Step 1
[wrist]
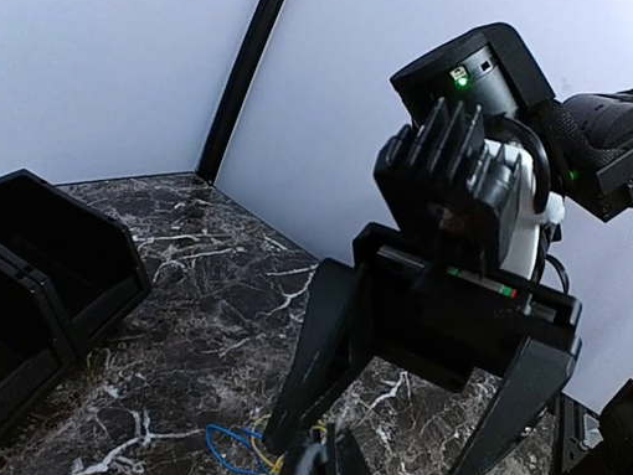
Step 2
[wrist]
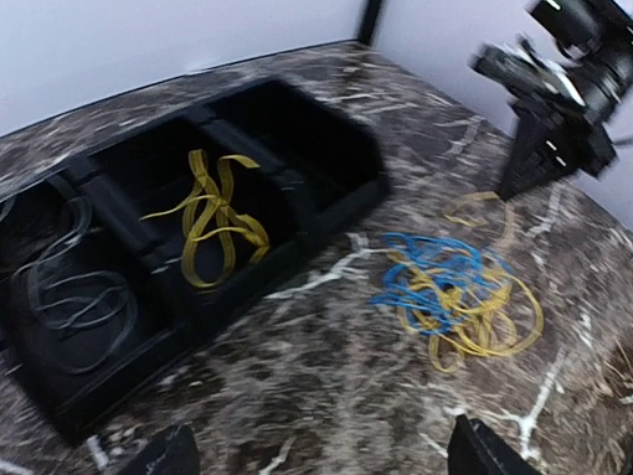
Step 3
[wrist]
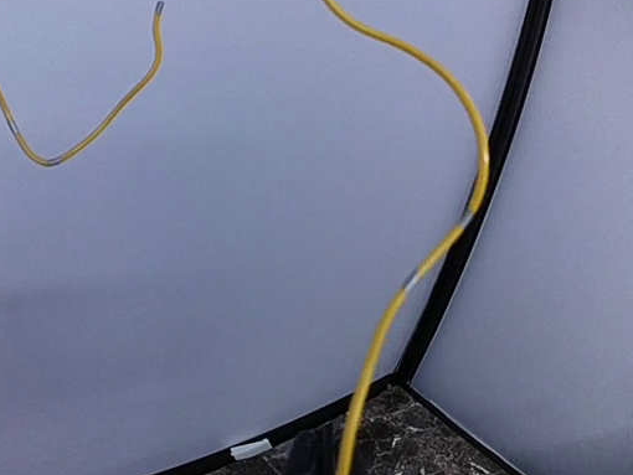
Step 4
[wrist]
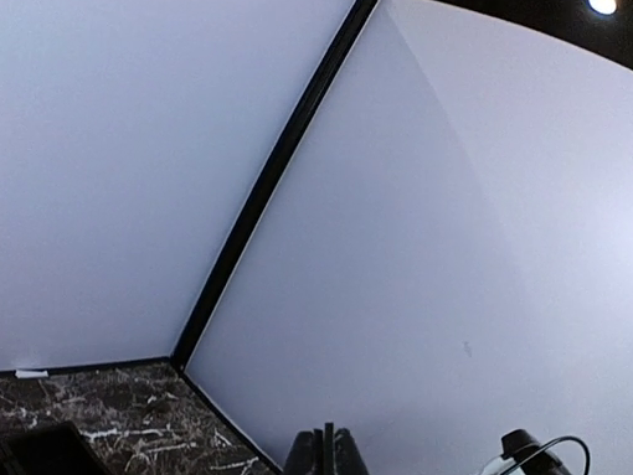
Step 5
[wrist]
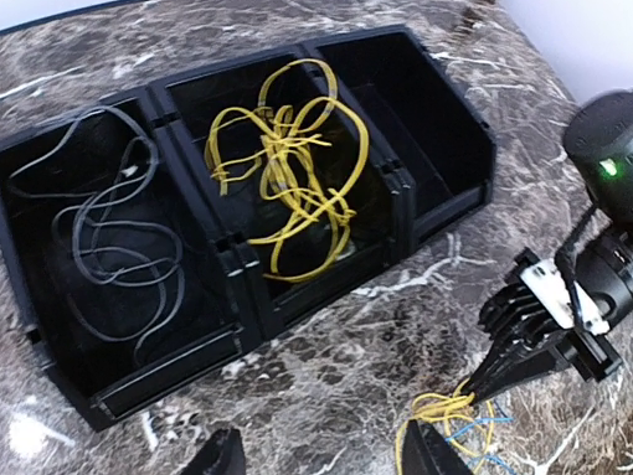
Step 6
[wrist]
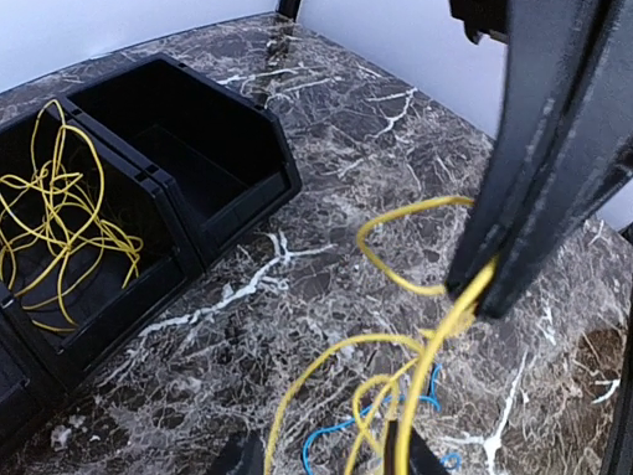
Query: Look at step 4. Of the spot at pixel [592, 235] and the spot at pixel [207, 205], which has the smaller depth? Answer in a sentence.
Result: In the depth comparison of the spot at pixel [592, 235] and the spot at pixel [207, 205], the closer one is the spot at pixel [592, 235].
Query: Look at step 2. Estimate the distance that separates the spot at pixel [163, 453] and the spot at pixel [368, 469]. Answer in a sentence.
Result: The real-world distance between the spot at pixel [163, 453] and the spot at pixel [368, 469] is approximately 0.232 m.
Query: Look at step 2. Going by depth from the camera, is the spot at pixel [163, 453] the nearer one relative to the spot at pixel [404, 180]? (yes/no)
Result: yes
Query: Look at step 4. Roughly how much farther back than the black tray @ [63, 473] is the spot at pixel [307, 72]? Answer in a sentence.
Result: How much farther the spot at pixel [307, 72] is than the black tray @ [63, 473] from the camera: 0.357 m.
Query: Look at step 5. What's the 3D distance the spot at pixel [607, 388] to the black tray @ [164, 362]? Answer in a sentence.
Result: Taking depth into account, the spot at pixel [607, 388] and the black tray @ [164, 362] are 0.437 m apart.
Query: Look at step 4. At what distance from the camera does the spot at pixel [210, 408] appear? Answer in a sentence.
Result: The scene depth at the spot at pixel [210, 408] is 0.811 m.
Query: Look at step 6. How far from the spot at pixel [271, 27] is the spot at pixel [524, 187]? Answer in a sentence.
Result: The Euclidean distance from the spot at pixel [524, 187] to the spot at pixel [271, 27] measures 0.660 m.
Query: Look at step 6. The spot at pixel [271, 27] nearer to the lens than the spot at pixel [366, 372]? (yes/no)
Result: no
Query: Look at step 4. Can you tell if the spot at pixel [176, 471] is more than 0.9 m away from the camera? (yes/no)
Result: no
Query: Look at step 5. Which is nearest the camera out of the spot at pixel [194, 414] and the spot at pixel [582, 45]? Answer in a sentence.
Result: Of the spot at pixel [194, 414] and the spot at pixel [582, 45], nearest the camera position is the spot at pixel [194, 414].
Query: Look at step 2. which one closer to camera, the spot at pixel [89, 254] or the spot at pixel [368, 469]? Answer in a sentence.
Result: Measured from the camera, the closer of the spot at pixel [89, 254] and the spot at pixel [368, 469] is the spot at pixel [368, 469].
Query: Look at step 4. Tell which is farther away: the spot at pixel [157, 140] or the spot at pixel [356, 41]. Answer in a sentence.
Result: Between the spot at pixel [157, 140] and the spot at pixel [356, 41], the one lying at greater depth is the spot at pixel [356, 41].
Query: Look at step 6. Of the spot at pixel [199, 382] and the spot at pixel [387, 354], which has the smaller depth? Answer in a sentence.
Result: Comparing the spot at pixel [199, 382] with the spot at pixel [387, 354], the nearer to the camera is the spot at pixel [199, 382].
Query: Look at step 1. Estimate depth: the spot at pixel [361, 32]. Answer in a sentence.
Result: The camera sees the spot at pixel [361, 32] at a depth of 0.618 m.
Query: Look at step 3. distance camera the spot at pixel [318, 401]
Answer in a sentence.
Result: The distance between the camera and the spot at pixel [318, 401] comes out to 0.678 m.
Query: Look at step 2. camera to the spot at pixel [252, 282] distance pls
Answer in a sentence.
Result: By my estimate, the spot at pixel [252, 282] is 0.308 m from the camera.
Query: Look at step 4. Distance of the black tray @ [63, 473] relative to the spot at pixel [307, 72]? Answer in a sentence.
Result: Measured in 3D, the distance from the spot at pixel [307, 72] to the black tray @ [63, 473] is 0.831 m.
